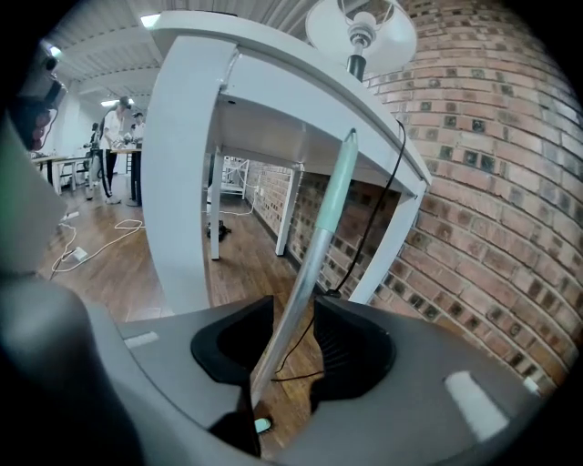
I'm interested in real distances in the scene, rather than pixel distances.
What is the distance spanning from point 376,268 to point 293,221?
28.14 inches

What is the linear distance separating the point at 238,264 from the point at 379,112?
1.000 meters

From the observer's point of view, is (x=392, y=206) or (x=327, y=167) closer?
(x=392, y=206)

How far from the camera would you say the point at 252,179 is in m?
2.181

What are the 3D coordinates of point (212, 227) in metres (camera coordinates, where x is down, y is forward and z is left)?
(-0.011, 0.793, 0.507)

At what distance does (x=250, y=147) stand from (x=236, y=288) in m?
0.739

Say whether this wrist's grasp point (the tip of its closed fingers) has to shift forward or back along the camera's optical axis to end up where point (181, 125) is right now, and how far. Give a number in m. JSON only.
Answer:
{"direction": "back", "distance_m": 0.040}

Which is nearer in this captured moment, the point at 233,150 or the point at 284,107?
the point at 284,107

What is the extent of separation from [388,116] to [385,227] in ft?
1.391

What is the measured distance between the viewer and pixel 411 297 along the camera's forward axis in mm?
360

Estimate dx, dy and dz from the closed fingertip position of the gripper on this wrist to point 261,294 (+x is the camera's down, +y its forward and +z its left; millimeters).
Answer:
(316, 612, 170)

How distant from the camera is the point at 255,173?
2043 millimetres

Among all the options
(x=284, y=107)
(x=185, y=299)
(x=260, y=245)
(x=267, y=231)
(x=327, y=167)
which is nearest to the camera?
(x=284, y=107)

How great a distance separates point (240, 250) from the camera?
3.477 feet

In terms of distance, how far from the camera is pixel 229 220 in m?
1.557

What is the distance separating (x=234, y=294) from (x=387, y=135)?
842 mm

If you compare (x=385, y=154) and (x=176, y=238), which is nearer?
(x=176, y=238)

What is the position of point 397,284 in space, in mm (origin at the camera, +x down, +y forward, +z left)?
(201, 408, -376)

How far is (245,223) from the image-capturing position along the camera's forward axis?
1.602m

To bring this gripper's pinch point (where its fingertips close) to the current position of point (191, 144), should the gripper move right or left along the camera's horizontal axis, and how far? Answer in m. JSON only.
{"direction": "left", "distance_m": 0.066}

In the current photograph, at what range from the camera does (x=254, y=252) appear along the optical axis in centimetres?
109.0

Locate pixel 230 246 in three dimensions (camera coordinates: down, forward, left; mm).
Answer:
(145, 1080, 527)

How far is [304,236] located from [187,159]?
33.54 inches

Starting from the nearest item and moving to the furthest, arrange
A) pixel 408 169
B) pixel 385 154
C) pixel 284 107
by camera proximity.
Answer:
pixel 284 107 < pixel 385 154 < pixel 408 169

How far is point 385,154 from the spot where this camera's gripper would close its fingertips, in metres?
0.233

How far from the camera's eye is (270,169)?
149.8 centimetres

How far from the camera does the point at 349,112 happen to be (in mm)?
119
